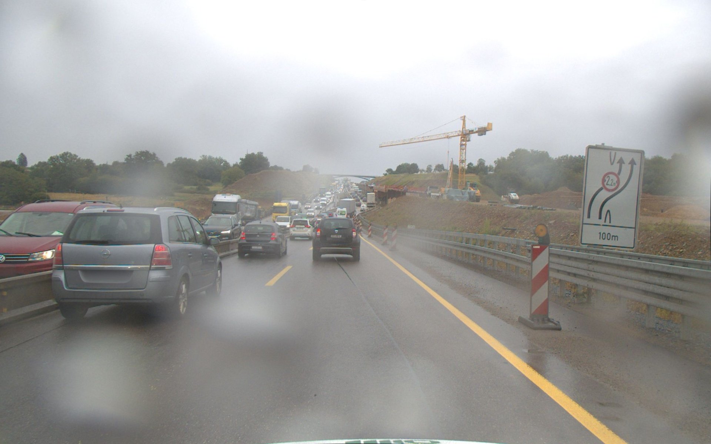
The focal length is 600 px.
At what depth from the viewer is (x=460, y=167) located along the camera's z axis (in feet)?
30.7

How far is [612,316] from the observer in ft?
34.2

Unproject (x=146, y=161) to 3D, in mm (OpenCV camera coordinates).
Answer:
(-2778, -705, 7731)

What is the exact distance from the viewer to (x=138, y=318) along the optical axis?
764cm

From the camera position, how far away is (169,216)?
789 cm

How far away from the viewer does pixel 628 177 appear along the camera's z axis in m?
12.5

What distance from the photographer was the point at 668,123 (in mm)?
12165

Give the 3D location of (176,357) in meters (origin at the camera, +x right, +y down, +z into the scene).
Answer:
(-2.38, 1.71, 7.69)

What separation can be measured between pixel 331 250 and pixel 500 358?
43.3 ft

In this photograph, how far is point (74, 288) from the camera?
24.9 feet

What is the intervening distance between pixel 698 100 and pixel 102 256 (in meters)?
11.2

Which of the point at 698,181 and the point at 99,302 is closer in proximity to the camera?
the point at 99,302

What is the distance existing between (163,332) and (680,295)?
7.16 m

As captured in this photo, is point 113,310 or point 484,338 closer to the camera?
point 113,310

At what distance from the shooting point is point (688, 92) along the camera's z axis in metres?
12.0

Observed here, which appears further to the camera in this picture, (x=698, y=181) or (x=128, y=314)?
(x=698, y=181)

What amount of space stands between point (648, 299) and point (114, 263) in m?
7.80

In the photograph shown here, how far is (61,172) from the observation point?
303 inches

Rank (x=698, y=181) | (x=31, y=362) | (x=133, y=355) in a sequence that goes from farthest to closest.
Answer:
(x=698, y=181) > (x=31, y=362) > (x=133, y=355)

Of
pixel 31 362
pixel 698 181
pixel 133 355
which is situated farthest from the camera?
pixel 698 181

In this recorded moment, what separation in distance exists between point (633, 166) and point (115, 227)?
10135mm

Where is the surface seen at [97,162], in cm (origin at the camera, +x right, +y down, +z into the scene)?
(-341, -69, 773)

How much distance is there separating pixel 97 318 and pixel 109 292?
340 millimetres
